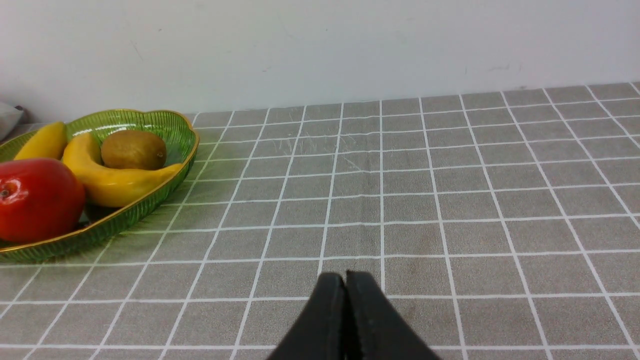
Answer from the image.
1. From where the camera is, is pixel x=85, y=293 the more distant one compared to pixel x=141, y=143? Write 1 for yes and 0 for no.
0
2. Has pixel x=312, y=288 got more than 0.6 m of space between it and the camera? Write 1 for yes and 0 for no.
0
3. What distance is pixel x=195, y=337 from the camera at? Round it.
0.31 m.
